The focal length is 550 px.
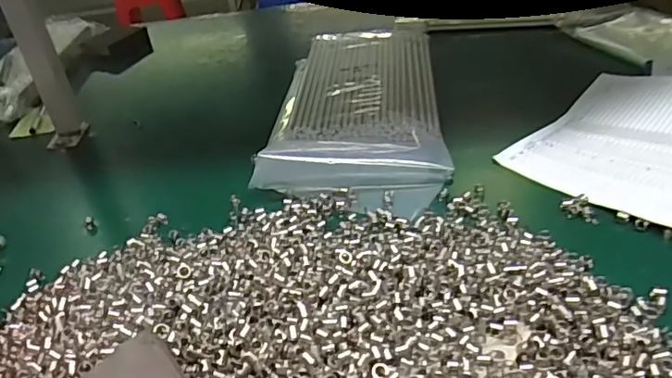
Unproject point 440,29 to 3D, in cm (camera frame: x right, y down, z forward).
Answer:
(17.5, -26.8, 93.0)

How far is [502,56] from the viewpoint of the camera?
824 mm

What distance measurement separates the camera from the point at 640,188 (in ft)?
1.68

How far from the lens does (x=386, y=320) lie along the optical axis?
15.19 inches

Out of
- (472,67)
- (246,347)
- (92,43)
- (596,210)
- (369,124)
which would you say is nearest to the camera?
(246,347)

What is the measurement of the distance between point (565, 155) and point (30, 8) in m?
0.65

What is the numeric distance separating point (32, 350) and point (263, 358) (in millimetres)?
176

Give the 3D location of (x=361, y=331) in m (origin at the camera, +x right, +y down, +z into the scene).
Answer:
(0.017, 0.097, 0.378)

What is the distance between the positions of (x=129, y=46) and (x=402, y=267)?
825 mm

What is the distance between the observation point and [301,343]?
370 mm

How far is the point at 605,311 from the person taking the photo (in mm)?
389

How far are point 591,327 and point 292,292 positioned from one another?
0.21 metres

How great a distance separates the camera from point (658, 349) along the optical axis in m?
0.37

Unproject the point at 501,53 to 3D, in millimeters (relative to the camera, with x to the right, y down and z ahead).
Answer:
(247, -203, 829)

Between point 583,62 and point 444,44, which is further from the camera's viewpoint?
point 444,44

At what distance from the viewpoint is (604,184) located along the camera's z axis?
0.53m

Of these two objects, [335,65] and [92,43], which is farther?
[92,43]

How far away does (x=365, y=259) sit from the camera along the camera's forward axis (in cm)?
43.8

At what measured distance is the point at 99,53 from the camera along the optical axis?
1.01m

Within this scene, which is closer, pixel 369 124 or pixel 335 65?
pixel 369 124

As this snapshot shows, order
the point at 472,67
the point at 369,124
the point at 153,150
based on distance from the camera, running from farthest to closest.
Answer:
the point at 472,67 → the point at 153,150 → the point at 369,124

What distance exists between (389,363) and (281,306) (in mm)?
84

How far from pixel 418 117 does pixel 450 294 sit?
0.901 feet
